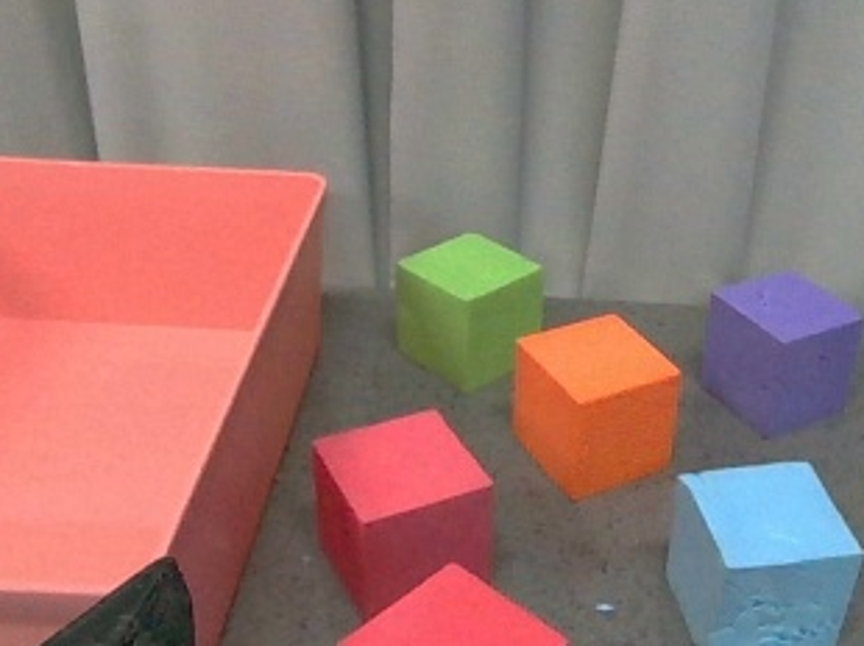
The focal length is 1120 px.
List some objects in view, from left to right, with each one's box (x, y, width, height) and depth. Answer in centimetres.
- red cube: [312, 409, 181, 209]; 45.4 cm
- green cube: [396, 234, 147, 156]; 59.4 cm
- orange cube: [513, 315, 170, 183]; 52.3 cm
- purple cube: [702, 273, 162, 164]; 57.4 cm

